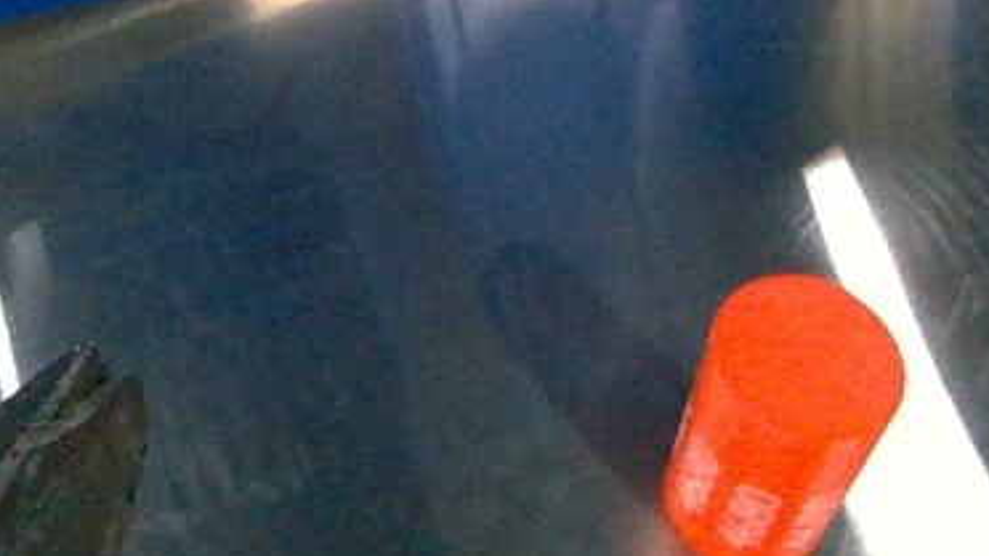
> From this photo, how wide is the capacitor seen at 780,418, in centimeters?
4.4 cm.
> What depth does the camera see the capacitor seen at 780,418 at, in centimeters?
24.6 cm.
